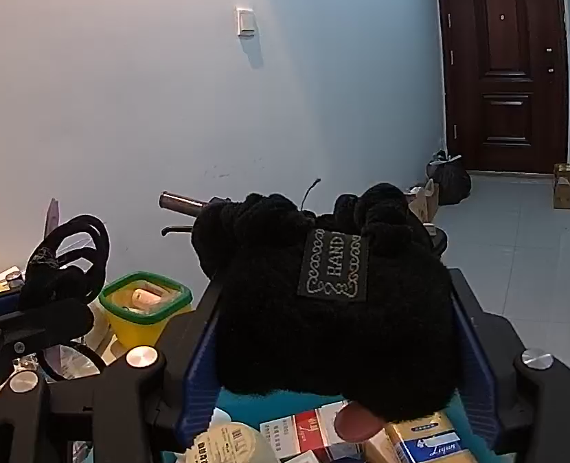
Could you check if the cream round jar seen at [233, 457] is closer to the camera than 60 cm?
yes
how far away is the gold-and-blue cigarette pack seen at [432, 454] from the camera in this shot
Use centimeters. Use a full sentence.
The z-distance from the camera to the gold-and-blue cigarette pack seen at [432, 454] is 29.2 cm.
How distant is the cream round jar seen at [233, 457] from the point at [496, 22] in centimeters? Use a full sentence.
distance from the point at [496, 22] to the cream round jar seen at [233, 457] is roughly 392.1 cm
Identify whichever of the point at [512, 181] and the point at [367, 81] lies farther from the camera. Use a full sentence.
Depth comparison of the point at [512, 181] and the point at [367, 81]: the farther is the point at [512, 181].
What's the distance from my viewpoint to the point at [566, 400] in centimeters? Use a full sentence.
From the lens, the point at [566, 400] is about 6.1 cm away.
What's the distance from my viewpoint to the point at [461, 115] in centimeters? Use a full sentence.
Looking through the camera, the point at [461, 115] is about 359.0 cm away.
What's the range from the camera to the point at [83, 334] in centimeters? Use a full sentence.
The point at [83, 334] appears at a camera distance of 17.3 cm.
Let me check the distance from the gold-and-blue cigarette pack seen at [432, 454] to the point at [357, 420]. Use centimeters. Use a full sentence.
The segment joining the gold-and-blue cigarette pack seen at [432, 454] and the point at [357, 420] has a length of 26.0 cm.
